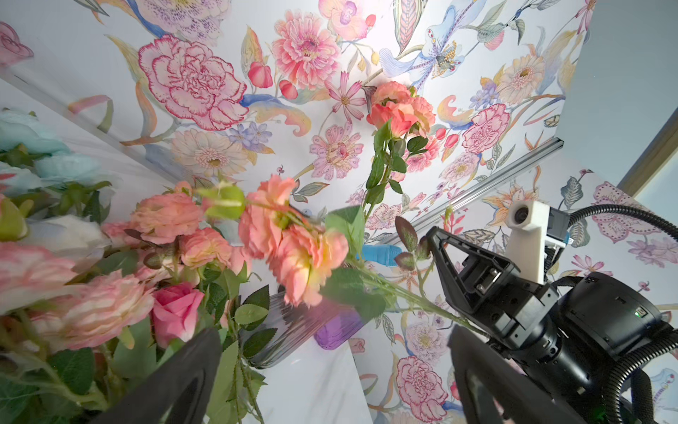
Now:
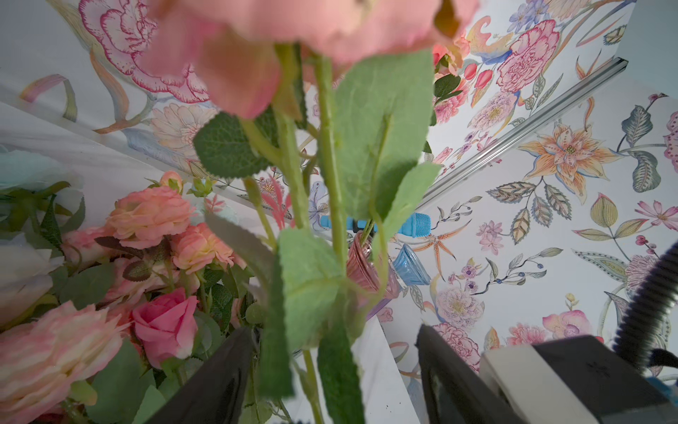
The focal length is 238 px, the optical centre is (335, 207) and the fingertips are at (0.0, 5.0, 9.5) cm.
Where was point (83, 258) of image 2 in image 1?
[113, 244]
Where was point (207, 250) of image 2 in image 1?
[210, 251]
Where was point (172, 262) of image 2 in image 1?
[179, 258]
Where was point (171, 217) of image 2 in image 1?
[186, 220]
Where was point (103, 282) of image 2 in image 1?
[129, 265]
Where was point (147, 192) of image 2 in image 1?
[168, 196]
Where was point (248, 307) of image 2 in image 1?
[237, 309]
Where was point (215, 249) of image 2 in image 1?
[216, 250]
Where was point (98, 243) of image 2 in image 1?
[126, 233]
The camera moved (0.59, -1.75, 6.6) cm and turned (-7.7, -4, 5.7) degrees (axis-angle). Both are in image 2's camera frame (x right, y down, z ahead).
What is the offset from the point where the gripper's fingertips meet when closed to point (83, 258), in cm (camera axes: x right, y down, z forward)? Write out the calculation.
In image 1: (113, 244)
Lens distortion: small
With the camera's turn undone = (113, 244) rotated by (7.7, 4, -5.7) degrees = (148, 230)
Shift in x = 148 - 83 = 65 px
Pixels from centre = 148 - 335 = -187 px
Depth = (focal length * move right - pixels from centre * move ahead) / shift = (238 * 0.59 - (-187) * 6.6) / 65 = (140.42 - (-1234.2)) / 65 = 1374.62 / 65 = 21.1 cm
Right of the camera ≈ -22.4 cm
Down from the camera ≈ 4.3 cm
Offset = (right, down, depth) - fingertips = (-22.4, 4.3, 21.1) - (0.0, 5.0, 9.5) = (-22.4, -0.7, 11.6) cm
Would the fingertips close on that exact spot? no
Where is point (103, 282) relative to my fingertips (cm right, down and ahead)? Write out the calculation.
In image 1: (129, 265)
Lens distortion: small
With the camera's turn undone = (129, 265) rotated by (7.7, 4, -5.7) degrees = (166, 247)
Shift in x = 166 - 103 = 63 px
Pixels from centre = 166 - 335 = -169 px
Depth = (focal length * move right - pixels from centre * move ahead) / shift = (238 * 0.59 - (-169) * 6.6) / 63 = (140.42 - (-1115.4)) / 63 = 1255.82 / 63 = 19.9 cm
Right of the camera ≈ -19.4 cm
Down from the camera ≈ 6.0 cm
Offset = (right, down, depth) - fingertips = (-19.4, 6.0, 19.9) - (0.0, 5.0, 9.5) = (-19.4, 1.0, 10.4) cm
Would the fingertips close on that exact spot? no
